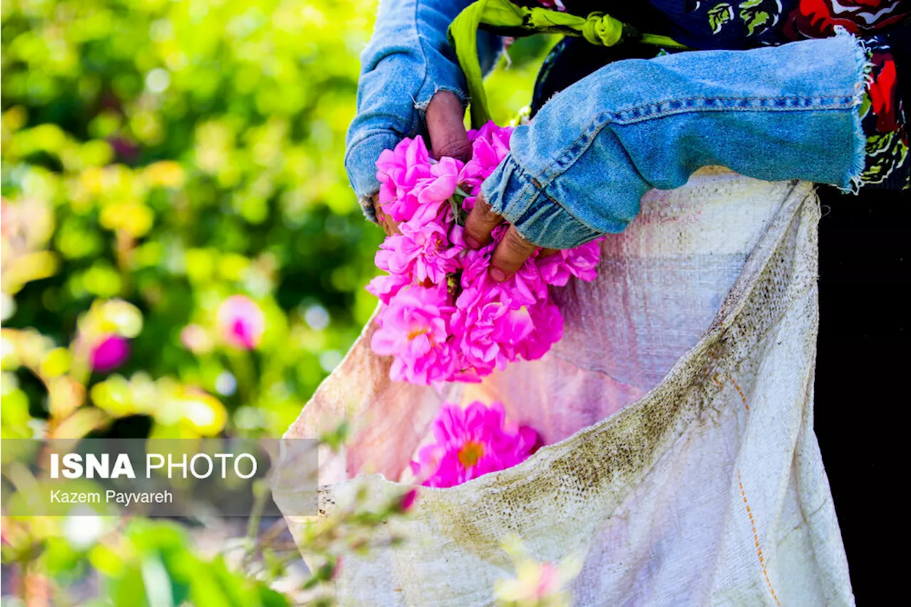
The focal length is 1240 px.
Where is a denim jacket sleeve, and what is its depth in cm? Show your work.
Location: (682, 133)
Edge pixels: (482, 191), (865, 81)
Apparent size = √((865 − 482)² + (191 − 81)²) = 398 px
True size ≈ 24.0 cm
Distance from the camera = focal length × true size ÷ apparent size = 1240 × 24.0 ÷ 398 = 74.8 cm
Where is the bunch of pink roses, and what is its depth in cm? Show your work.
Location: (455, 273)
Edge pixels: (418, 136), (485, 373)
Apparent size = √((485 − 418)² + (373 − 136)²) = 246 px
True size ≈ 16.8 cm
Distance from the camera = focal length × true size ÷ apparent size = 1240 × 16.8 ÷ 246 = 84.7 cm
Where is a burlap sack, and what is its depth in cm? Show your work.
Location: (630, 425)
Edge pixels: (338, 584), (816, 324)
Apparent size = √((816 − 338)² + (584 − 324)²) = 544 px
True size ≈ 36.1 cm
Distance from the camera = focal length × true size ÷ apparent size = 1240 × 36.1 ÷ 544 = 82.3 cm
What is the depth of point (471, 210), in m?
0.818
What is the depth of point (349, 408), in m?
0.960
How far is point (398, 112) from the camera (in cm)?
90.3
